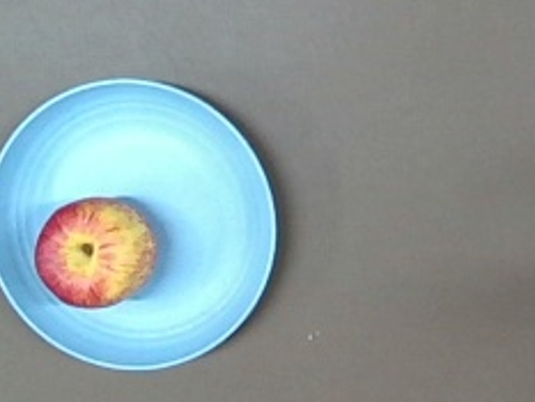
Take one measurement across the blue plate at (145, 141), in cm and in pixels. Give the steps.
Real span ~ 19.7 cm
Opposite edges: (130, 81), (130, 368)
Span in pixels = 368 - 81 = 287 px
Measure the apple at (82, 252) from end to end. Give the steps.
Real span ~ 7.5 cm
Opposite edges: (35, 252), (154, 252)
Span in pixels = 154 - 35 = 119 px
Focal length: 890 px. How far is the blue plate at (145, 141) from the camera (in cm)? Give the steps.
Depth = focal length * real span / span in pixels = 890 * 19.7 / 287 = 61.1 cm
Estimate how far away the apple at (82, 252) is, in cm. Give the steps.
Depth = focal length * real span / span in pixels = 890 * 7.5 / 119 = 56.1 cm
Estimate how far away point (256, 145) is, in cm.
61.4
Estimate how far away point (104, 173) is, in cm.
61.4
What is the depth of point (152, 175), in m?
0.614
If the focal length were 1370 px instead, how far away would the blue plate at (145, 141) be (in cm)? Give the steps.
Depth = focal length * real span / span in pixels = 1370 * 19.7 / 287 = 94.0 cm
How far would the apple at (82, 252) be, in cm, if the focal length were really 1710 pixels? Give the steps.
Depth = focal length * real span / span in pixels = 1710 * 7.5 / 119 = 107.8 cm
